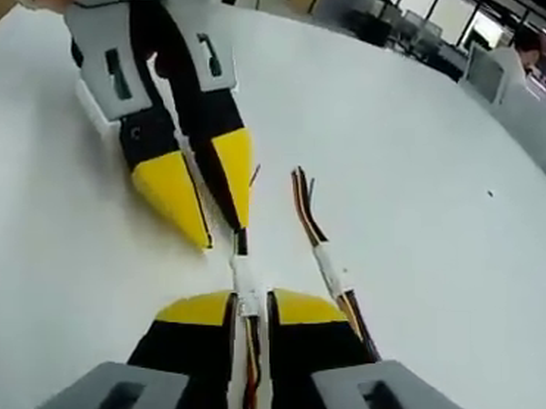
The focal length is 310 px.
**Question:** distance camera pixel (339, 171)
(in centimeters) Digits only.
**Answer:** 24.6

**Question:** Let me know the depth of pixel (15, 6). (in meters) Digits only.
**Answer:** 0.247

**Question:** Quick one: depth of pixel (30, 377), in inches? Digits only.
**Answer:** 3.2

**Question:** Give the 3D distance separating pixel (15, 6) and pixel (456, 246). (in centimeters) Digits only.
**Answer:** 59.4

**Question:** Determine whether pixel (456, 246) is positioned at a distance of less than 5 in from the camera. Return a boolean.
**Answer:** false

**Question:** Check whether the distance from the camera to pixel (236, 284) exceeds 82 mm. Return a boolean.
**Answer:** true

